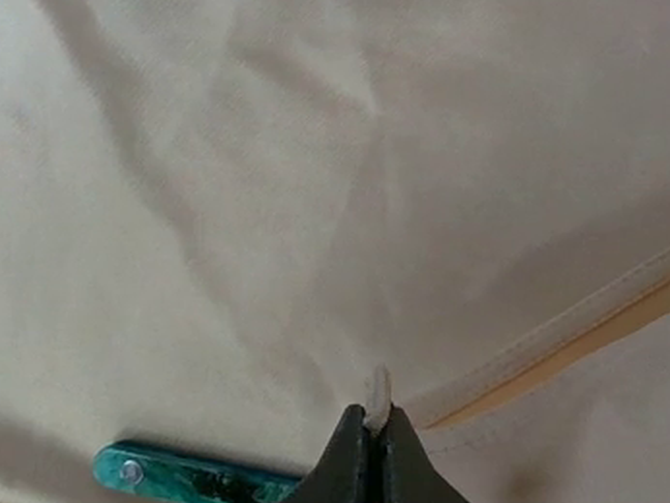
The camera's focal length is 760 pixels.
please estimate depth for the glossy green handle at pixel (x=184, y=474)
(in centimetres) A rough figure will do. 20 centimetres
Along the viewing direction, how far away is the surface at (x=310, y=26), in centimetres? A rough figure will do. 20 centimetres
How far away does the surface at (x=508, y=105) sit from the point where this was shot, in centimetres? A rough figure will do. 19 centimetres
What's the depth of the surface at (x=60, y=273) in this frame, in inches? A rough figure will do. 8 inches
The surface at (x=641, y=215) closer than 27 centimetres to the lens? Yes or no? yes
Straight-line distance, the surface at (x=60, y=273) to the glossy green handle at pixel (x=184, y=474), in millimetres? 65 millimetres
